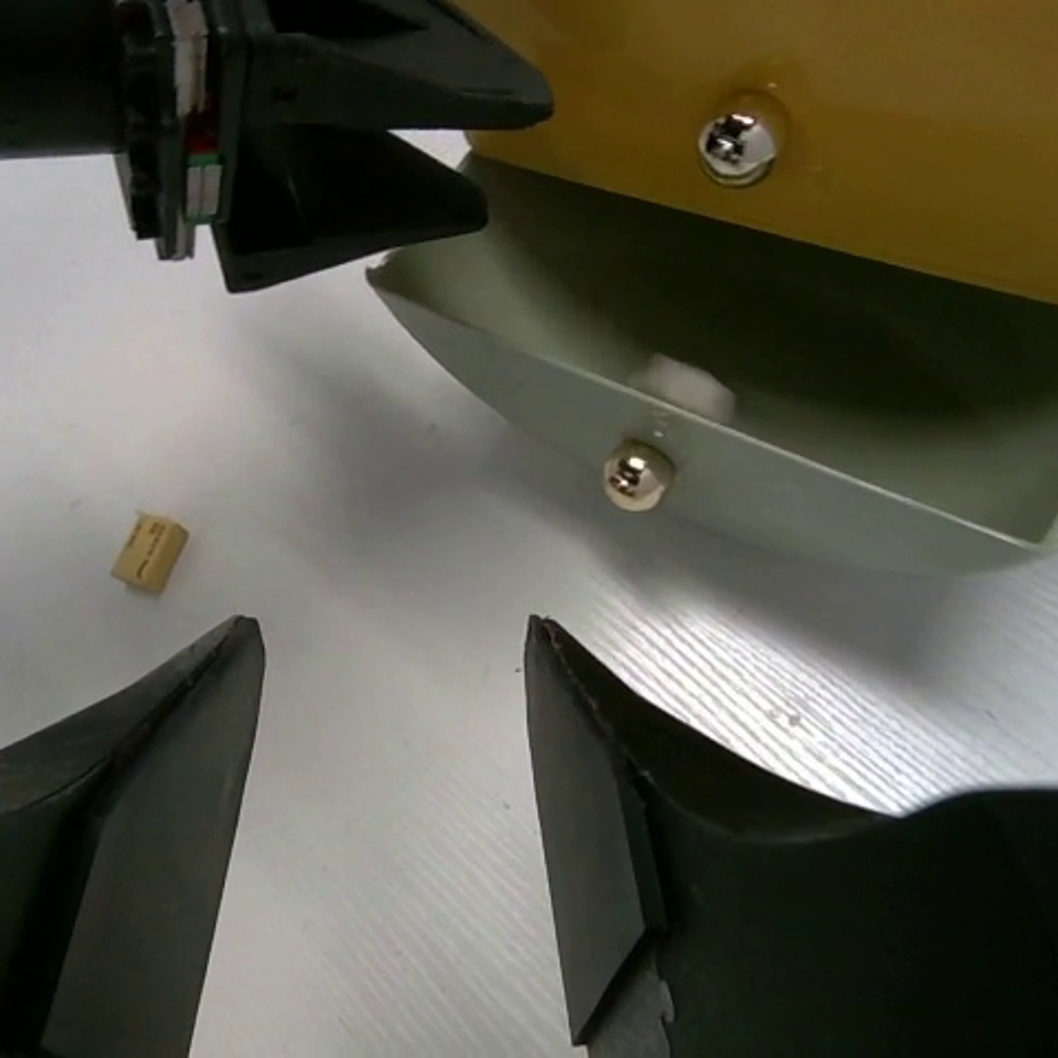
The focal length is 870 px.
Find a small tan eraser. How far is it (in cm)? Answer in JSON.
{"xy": [150, 552], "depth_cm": 39.1}
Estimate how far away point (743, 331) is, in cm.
32.4
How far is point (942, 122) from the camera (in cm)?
19.4
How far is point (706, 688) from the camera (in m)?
0.300
